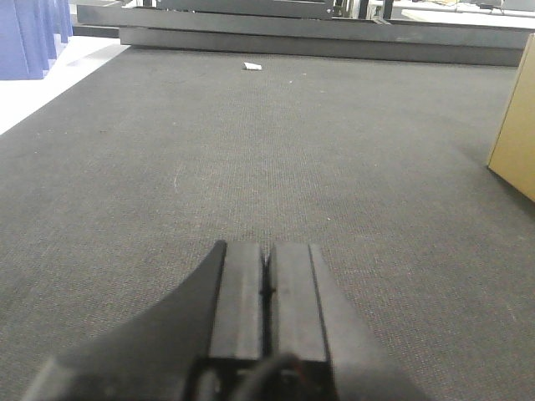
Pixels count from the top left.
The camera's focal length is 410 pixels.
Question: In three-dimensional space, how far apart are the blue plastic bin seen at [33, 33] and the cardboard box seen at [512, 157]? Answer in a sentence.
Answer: I get 83.0cm.

